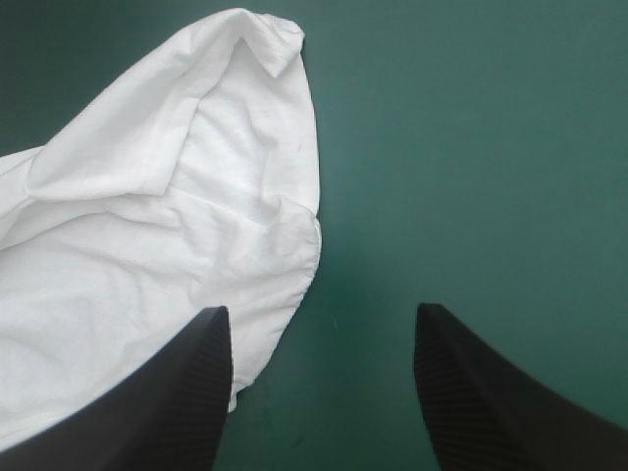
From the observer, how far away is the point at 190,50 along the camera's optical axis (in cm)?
29.8

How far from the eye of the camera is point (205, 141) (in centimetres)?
30.6

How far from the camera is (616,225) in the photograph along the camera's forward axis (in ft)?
0.966

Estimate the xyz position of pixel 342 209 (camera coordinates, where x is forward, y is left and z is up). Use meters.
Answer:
(0.302, -0.019, 0.002)

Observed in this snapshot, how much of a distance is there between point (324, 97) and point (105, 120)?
139 mm

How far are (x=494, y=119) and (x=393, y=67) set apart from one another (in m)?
0.070

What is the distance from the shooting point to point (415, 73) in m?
0.308

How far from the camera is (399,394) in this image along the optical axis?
0.956 ft

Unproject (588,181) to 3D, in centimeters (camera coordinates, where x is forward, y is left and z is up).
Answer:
(29.7, -16.7, 1.9)

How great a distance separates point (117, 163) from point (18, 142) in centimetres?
6.5

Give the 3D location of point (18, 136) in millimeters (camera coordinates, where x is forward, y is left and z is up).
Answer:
(311, 187, 48)

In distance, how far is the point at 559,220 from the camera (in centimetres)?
29.6

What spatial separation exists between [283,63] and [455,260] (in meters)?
0.161

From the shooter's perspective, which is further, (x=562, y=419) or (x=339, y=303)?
(x=339, y=303)

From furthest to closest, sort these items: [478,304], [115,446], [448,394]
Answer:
[478,304]
[448,394]
[115,446]

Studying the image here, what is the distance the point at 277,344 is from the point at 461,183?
0.495 ft

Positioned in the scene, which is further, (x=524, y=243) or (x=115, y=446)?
(x=524, y=243)

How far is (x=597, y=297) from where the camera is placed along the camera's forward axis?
291 mm

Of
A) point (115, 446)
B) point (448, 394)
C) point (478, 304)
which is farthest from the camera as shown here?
point (478, 304)

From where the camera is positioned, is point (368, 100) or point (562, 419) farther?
point (368, 100)

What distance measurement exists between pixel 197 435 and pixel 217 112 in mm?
241

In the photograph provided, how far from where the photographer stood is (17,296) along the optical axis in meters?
0.301

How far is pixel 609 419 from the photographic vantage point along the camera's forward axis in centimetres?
28.4
